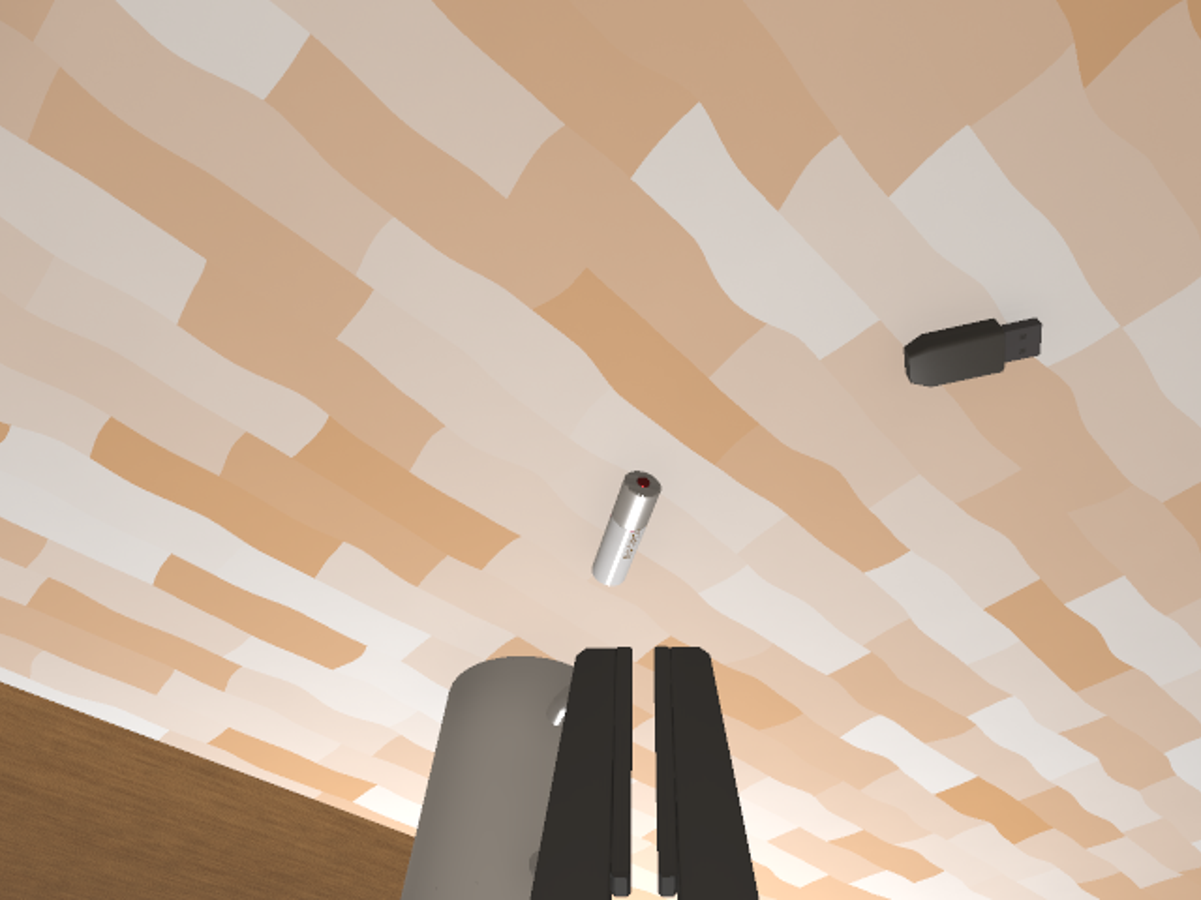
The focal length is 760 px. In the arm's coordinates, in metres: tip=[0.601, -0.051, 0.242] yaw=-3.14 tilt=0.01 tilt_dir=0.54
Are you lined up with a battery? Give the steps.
Battery: pixel (625, 527)
Spot straight below the gripper: (645, 261)
Error right in the picture: about -0.007 m
Error up in the picture: about -0.099 m
Picture right, in the arm's axes = (cos(yaw), sin(yaw)) = (cos(-3.14), sin(-3.14)) = (-1.000, -0.002)
Picture up, in the arm's axes = (-sin(yaw), cos(yaw)) = (0.002, -1.000)
Move = error right * picture right + error up * picture up = -0.007 * (-1.000, -0.002) + (-0.099) * (0.002, -1.000) = (0.007, 0.099) m
Goal = tip + move = (0.601, -0.051) + (0.007, 0.099) = (0.608, 0.048) m
Distance to move = sqrt(0.007^2 + 0.099^2) = 0.099 m
Lined up (within 0.02 m)? 0.099 >= 0.02, so no
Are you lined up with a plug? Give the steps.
Plug: pixel (971, 351)
Spot straight below the gripper: (645, 261)
Error right in the picture: about 0.103 m
Error up in the picture: about -0.025 m
Picture right, in the arm's axes = (cos(yaw), sin(yaw)) = (cos(-3.14), sin(-3.14)) = (-1.000, -0.002)
Picture up, in the arm's axes = (-sin(yaw), cos(yaw)) = (0.002, -1.000)
Move = error right * picture right + error up * picture up = 0.103 * (-1.000, -0.002) + (-0.025) * (0.002, -1.000) = (-0.103, 0.025) m
Goal = tip + move = (0.601, -0.051) + (-0.103, 0.025) = (0.498, -0.026) m
Distance to move = sqrt((-0.103)^2 + 0.025^2) = 0.106 m
Lined up (within 0.02 m)? 0.106 >= 0.02, so no
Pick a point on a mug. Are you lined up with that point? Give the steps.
Mug: pixel (490, 782)
Spot straight below the gripper: (645, 261)
Error right in the picture: about -0.061 m
Error up in the picture: about -0.197 m
Picture right, in the arm's axes = (cos(yaw), sin(yaw)) = (cos(-3.14), sin(-3.14)) = (-1.000, -0.002)
Picture up, in the arm's axes = (-sin(yaw), cos(yaw)) = (0.002, -1.000)
Move = error right * picture right + error up * picture up = -0.061 * (-1.000, -0.002) + (-0.197) * (0.002, -1.000) = (0.061, 0.197) m
Goal = tip + move = (0.601, -0.051) + (0.061, 0.197) = (0.662, 0.146) m
Distance to move = sqrt(0.061^2 + 0.197^2) = 0.206 m
Lined up (within 0.02 m)? 0.206 >= 0.02, so no
